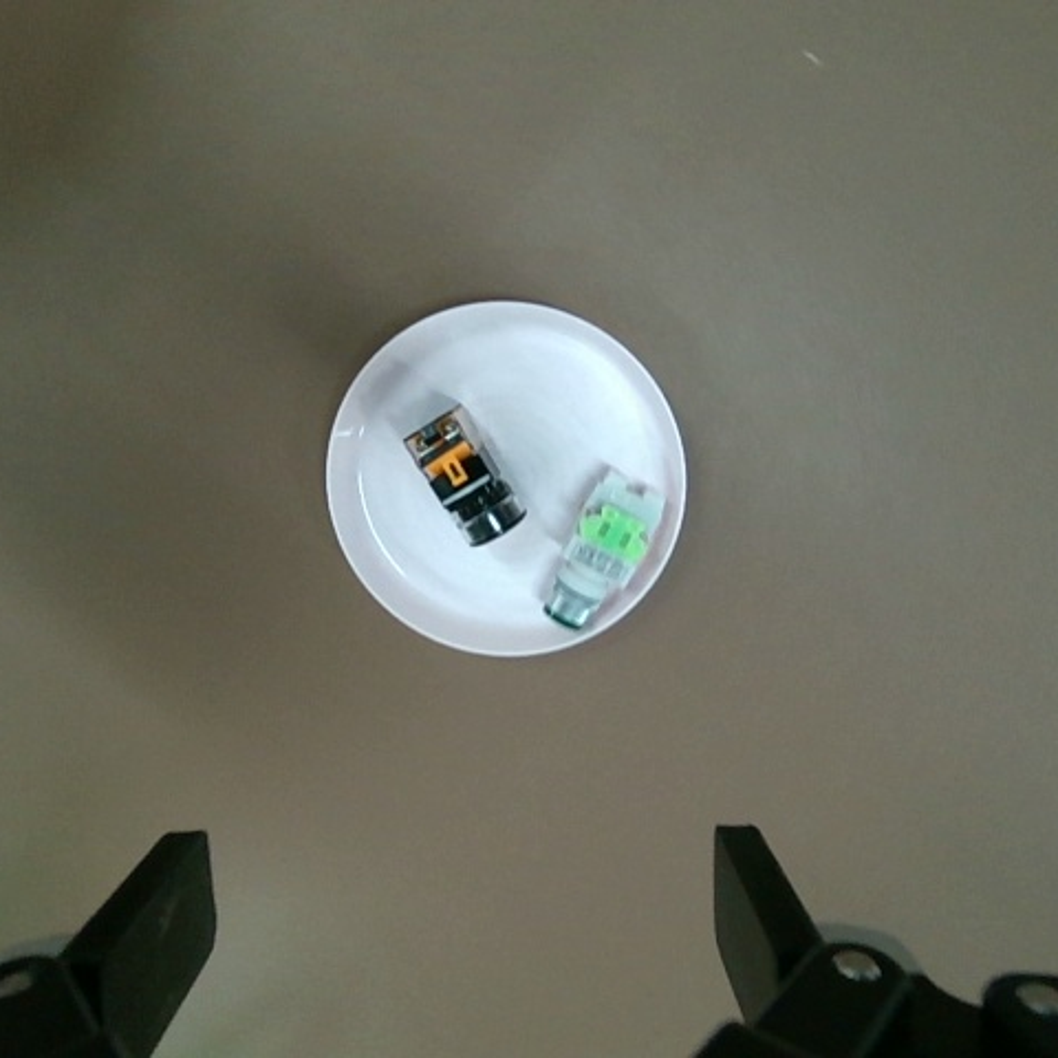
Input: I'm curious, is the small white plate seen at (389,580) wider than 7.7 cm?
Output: yes
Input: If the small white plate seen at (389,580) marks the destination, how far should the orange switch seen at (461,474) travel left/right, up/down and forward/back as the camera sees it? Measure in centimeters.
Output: left: 4.2, then down: 5.4, then forward: 4.3
